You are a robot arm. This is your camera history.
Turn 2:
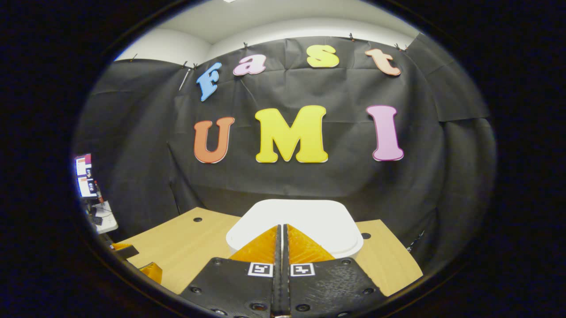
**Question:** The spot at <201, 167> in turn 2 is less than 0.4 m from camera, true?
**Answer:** nope

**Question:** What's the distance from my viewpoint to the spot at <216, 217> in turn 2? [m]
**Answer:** 0.690

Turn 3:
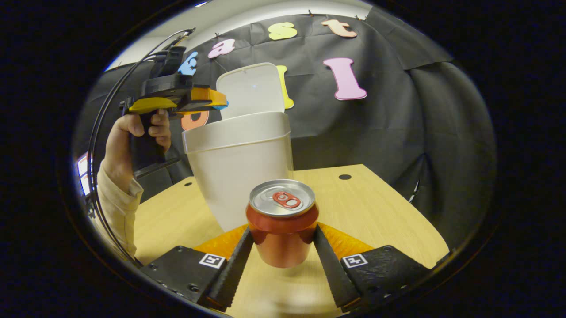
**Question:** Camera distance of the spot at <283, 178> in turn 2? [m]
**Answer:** 0.666

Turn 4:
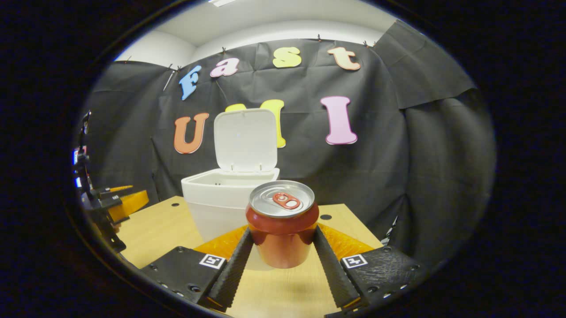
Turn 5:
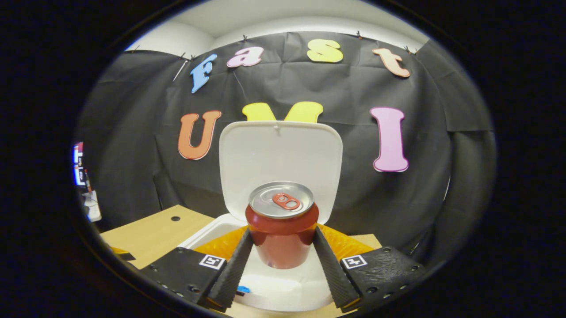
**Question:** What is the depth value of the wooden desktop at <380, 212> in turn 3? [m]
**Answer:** 0.302

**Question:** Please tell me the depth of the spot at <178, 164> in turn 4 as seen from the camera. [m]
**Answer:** 0.776

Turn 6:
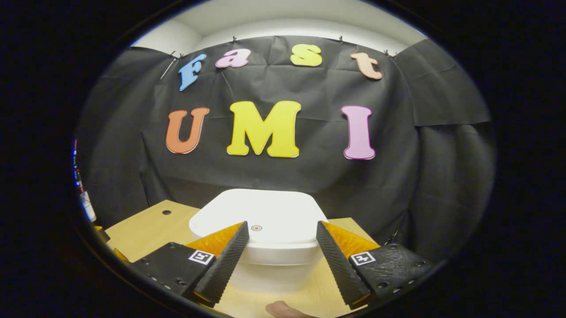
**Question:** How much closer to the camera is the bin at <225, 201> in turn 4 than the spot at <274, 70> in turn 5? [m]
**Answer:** 0.331

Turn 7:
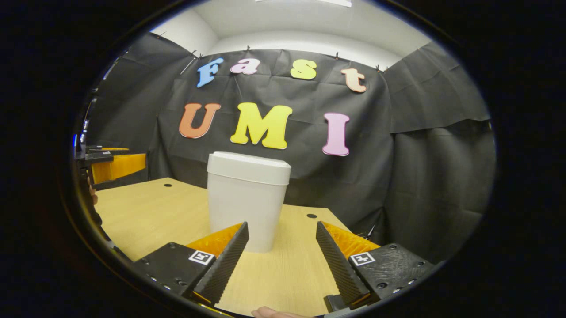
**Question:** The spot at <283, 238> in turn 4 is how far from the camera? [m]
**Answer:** 0.098

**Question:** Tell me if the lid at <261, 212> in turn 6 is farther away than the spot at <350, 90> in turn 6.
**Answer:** nope

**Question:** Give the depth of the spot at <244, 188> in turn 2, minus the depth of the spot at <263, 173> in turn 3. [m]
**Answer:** 0.484

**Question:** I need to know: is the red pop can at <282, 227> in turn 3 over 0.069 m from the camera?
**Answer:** yep

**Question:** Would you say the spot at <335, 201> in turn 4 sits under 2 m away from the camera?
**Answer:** yep

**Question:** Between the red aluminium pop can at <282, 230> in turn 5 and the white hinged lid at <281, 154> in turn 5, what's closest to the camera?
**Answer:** red aluminium pop can

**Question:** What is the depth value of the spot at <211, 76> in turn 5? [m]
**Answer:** 0.620

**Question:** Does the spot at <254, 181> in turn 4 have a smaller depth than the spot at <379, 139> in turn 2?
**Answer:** yep

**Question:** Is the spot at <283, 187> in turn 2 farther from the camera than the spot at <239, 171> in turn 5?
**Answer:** yep

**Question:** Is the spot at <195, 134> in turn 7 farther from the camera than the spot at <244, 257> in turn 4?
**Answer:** yep

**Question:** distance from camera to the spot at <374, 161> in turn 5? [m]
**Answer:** 0.459

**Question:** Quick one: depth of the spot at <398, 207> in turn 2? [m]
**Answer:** 0.530

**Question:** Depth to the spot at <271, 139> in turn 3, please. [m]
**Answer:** 0.204

